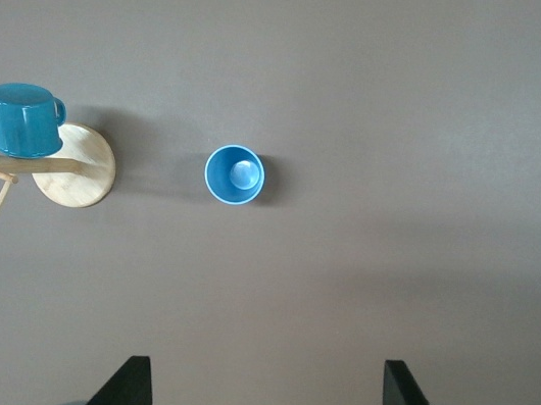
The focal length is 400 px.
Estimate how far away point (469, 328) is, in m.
0.662
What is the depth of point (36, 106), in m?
0.462
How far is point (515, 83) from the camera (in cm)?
59.9
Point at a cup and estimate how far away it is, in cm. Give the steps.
Pixel: (28, 115)
Endpoints: (27, 157), (30, 85)
Size in pixels = sqrt((30 - 27)^2 + (157 - 85)^2) = 72 px
True size: about 8.8 cm
Depth = focal length * true size / size in pixels = 400 * 8.8 / 72 = 48.9 cm
